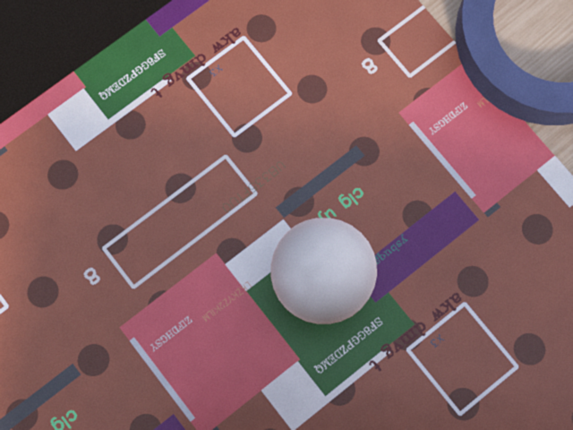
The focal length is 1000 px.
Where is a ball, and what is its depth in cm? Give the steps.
Pixel: (323, 270)
Edges: (271, 270), (376, 270)
Size in the image = 376 - 271 = 105 px
True size ≈ 5.5 cm
Depth = focal length * true size / size in the image = 1000 * 5.5 / 105 = 52.4 cm
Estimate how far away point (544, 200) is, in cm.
57.5
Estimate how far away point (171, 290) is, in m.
0.56
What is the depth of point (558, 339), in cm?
55.8
